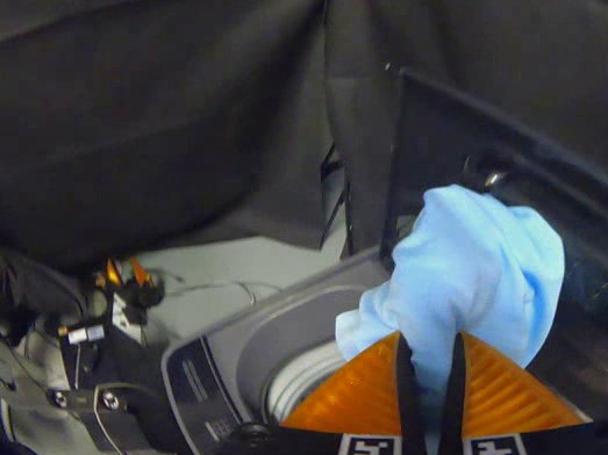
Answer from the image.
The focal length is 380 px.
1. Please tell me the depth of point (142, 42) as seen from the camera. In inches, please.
26.7 in
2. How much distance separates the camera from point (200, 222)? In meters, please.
1.208 m
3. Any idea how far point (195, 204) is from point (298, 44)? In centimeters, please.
60.5 cm
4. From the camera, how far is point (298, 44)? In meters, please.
0.784 m
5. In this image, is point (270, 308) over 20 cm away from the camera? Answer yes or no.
Yes
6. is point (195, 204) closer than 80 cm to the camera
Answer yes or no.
No
